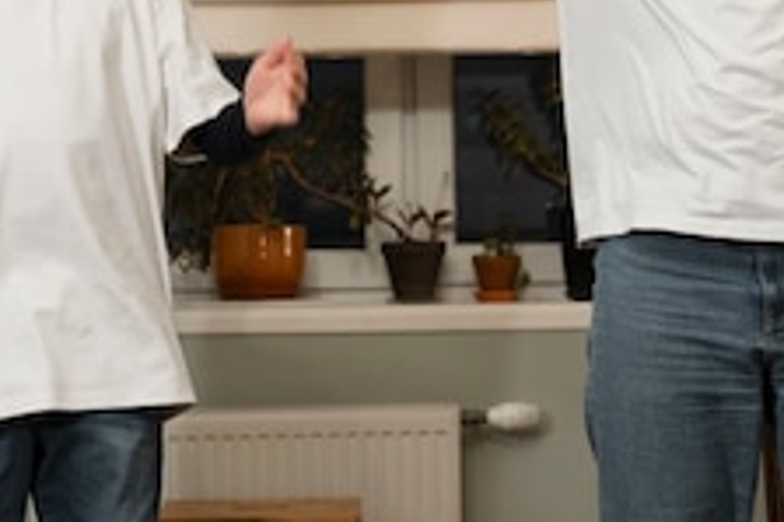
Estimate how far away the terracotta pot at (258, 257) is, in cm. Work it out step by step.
Edge pixels: (211, 261), (305, 261)
Actual size ≈ 17.2 cm
Size in pixels = 305 - 211 = 94 px
Focal length ≈ 2050 px
Distance from the camera = focal length × actual size / size in pixels = 2050 × 17.2 / 94 = 375.1 cm
